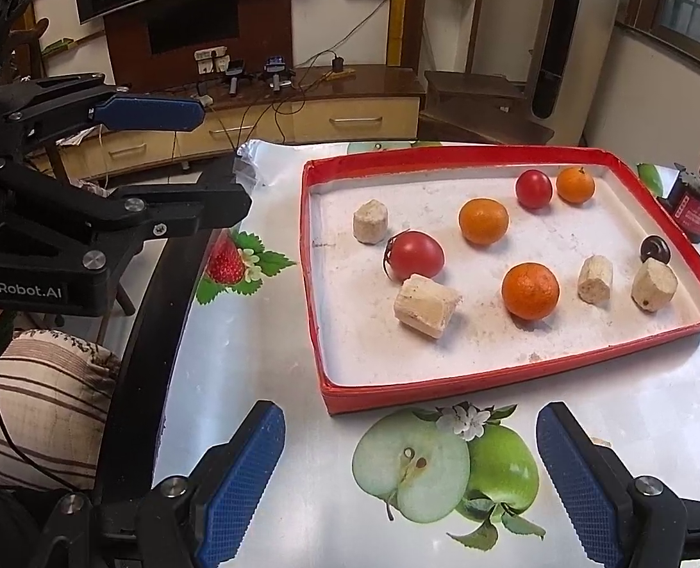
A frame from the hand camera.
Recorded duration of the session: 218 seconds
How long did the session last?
218 seconds
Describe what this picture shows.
Black robotic grippers with blue pads are near a table where a shallow box holds orange and red round items, pale chunky pieces and a small dark object, with a wooden cabinet in the background.
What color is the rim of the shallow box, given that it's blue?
The rim of the box is red, not blue.
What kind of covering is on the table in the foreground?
The table has a shiny, pale covering printed with fruit pictures.
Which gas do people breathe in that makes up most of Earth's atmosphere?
Nitrogen makes up most of Earth's atmosphere.
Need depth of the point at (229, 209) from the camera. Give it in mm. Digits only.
144
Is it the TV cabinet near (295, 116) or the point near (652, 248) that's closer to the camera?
point near (652, 248)
